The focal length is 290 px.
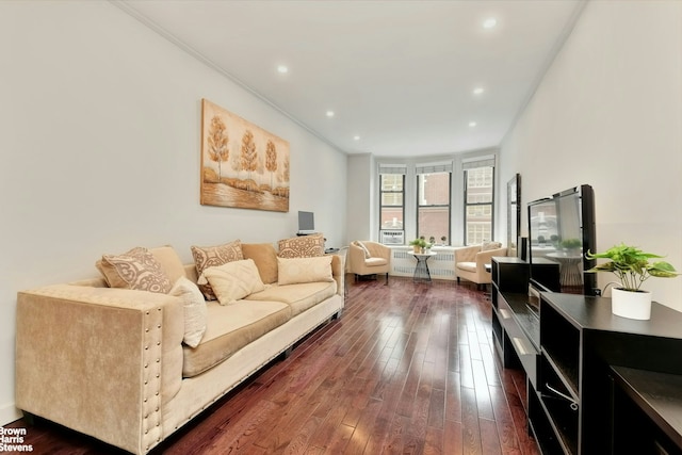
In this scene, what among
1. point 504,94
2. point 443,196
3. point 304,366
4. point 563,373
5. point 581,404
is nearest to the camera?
point 581,404

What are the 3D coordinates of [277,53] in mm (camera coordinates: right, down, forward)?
(-622, -1705, 2818)

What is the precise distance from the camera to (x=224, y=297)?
93.1 inches

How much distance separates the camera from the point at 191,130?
2773 mm

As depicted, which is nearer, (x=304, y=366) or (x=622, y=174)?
(x=622, y=174)

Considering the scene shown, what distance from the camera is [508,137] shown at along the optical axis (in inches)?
193

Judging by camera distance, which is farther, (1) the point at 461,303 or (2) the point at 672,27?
(1) the point at 461,303

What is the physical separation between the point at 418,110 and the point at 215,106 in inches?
107

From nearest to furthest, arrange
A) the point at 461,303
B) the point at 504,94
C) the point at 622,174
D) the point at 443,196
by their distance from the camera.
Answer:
the point at 622,174
the point at 504,94
the point at 461,303
the point at 443,196

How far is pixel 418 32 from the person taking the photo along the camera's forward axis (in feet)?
8.15

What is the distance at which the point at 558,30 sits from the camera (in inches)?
94.7

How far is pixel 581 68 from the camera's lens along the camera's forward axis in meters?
2.16

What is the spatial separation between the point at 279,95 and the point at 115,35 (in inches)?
71.0

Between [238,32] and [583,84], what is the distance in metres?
2.80

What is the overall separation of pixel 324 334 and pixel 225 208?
1.75m

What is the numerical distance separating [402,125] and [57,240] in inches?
176

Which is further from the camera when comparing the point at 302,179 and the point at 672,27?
the point at 302,179

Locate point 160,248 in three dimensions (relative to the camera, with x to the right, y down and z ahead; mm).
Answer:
(-1441, 170, 2291)

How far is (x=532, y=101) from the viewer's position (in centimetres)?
350

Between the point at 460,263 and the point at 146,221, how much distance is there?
517 cm

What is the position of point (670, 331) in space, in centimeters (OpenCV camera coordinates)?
(108, 34, 94)

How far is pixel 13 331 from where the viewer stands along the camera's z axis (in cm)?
167

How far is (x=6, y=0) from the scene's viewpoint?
5.36 feet
